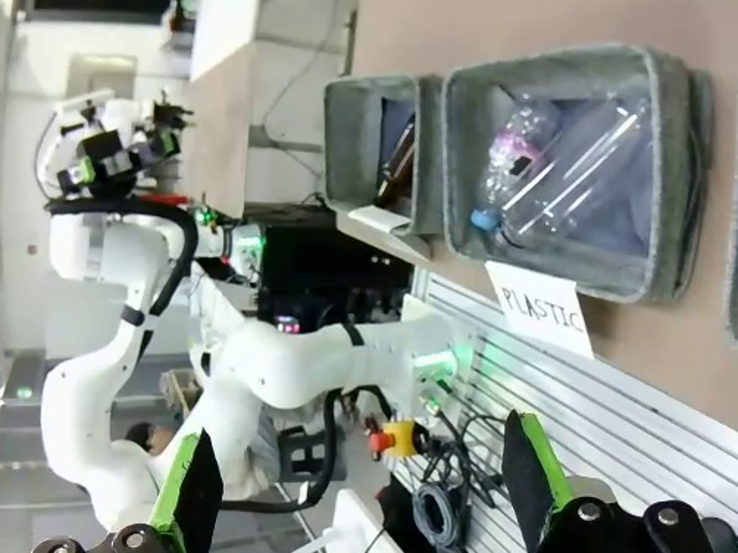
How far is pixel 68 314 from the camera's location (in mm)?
5315

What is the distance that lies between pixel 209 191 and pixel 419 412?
1.52 metres

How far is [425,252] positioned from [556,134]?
279mm

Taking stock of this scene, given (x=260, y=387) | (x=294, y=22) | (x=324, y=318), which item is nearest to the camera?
(x=260, y=387)

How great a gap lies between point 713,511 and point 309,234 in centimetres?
165.8

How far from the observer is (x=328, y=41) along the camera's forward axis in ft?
7.28

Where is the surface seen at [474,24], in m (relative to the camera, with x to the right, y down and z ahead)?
(0.155, -0.367, 0.714)

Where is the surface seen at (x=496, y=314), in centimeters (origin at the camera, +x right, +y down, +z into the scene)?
(21.6, 6.2, 89.4)

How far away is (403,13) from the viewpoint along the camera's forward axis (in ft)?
2.86

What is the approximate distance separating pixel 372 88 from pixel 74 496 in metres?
4.04

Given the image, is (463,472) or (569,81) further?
(463,472)

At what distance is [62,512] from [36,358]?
2704 millimetres

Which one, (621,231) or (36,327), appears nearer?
(621,231)

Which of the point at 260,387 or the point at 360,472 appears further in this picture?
the point at 360,472

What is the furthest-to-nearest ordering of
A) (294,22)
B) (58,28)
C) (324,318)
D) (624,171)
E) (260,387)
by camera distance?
1. (58,28)
2. (324,318)
3. (294,22)
4. (260,387)
5. (624,171)

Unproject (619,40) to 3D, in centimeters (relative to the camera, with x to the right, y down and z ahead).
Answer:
(27.3, -25.8, 50.2)

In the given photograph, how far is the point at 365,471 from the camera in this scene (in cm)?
269.3

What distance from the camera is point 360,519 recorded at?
108.8cm

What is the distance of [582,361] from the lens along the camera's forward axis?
28.51 inches

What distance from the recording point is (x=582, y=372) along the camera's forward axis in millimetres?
724

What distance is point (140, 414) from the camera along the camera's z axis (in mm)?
4597

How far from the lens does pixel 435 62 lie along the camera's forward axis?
0.80 metres

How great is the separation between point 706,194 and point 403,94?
522mm
